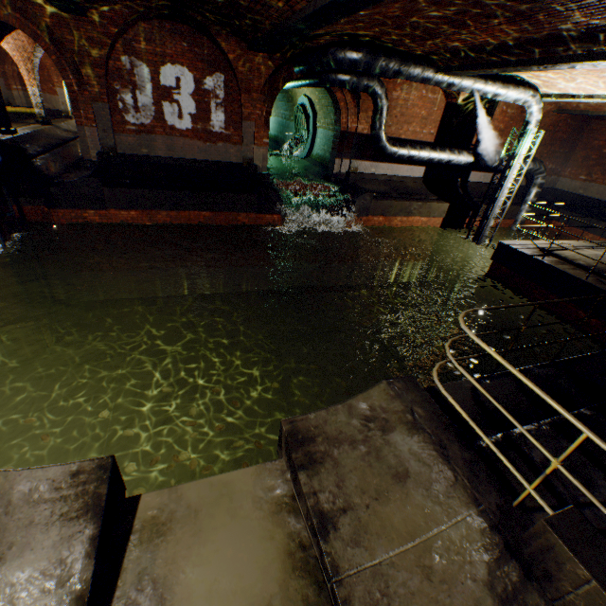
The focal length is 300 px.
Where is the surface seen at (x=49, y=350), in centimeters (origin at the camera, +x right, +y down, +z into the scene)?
(-842, 159, 1008)

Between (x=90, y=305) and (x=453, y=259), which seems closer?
(x=90, y=305)

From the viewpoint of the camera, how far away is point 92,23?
8648 mm

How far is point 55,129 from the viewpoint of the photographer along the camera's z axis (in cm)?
1769

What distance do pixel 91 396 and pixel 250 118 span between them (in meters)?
11.3

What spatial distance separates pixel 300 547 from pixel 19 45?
24450 millimetres

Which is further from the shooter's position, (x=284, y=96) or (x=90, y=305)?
(x=284, y=96)

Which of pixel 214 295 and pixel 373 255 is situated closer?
pixel 214 295

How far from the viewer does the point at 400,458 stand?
3.01 metres

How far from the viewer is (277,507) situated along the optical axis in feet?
9.65

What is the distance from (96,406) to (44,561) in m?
8.10

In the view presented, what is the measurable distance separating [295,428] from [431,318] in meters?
13.6

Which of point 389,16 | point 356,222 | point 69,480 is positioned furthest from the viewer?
point 356,222

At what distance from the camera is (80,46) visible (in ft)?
30.0

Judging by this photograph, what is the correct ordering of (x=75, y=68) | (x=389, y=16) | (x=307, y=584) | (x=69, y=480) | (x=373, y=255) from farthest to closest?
1. (x=373, y=255)
2. (x=75, y=68)
3. (x=389, y=16)
4. (x=69, y=480)
5. (x=307, y=584)

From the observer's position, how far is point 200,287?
42.1ft

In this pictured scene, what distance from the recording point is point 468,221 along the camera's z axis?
1561 centimetres

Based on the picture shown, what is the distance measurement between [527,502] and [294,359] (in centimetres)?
946

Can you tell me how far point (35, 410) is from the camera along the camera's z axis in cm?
880

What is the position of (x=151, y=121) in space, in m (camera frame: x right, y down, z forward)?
(-5.55, -6.62, 11.06)

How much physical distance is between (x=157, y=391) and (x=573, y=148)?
25.5 m

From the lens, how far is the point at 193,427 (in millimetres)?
8961

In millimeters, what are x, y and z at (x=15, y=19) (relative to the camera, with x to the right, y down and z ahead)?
(-8351, -8241, 8805)
